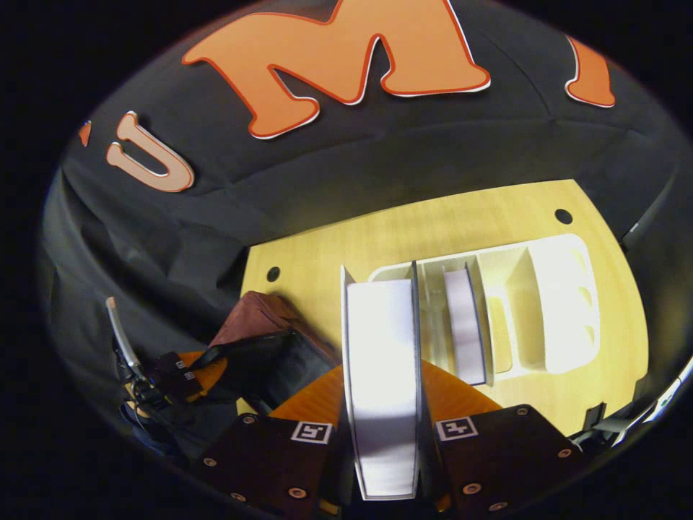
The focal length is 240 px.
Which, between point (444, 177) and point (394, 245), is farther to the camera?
point (394, 245)

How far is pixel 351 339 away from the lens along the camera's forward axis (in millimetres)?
115

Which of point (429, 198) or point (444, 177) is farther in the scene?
point (429, 198)

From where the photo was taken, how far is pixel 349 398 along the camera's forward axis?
0.09 meters

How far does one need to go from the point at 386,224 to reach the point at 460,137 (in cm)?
33.4

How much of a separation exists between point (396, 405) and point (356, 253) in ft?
1.69

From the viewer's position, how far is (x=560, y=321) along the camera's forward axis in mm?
206

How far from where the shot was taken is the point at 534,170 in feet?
1.22

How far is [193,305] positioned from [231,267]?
0.766 feet

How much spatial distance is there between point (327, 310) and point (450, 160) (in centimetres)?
47.2

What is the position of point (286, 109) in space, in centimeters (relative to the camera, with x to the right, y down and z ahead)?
(-9.6, -24.4, 25.8)

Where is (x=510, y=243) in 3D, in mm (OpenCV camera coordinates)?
(371, -47, 429)

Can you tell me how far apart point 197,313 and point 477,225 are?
0.97 meters

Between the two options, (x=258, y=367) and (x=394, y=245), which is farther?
(x=394, y=245)

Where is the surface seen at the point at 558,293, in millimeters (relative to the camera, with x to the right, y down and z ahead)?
(294, 52, 218)

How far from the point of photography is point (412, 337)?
0.11 m

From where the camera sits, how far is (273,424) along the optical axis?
0.06 metres

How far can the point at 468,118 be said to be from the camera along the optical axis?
9.99 inches

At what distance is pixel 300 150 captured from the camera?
1.155ft

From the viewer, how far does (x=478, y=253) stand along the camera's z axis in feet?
0.93

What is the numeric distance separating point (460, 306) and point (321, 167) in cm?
35.5
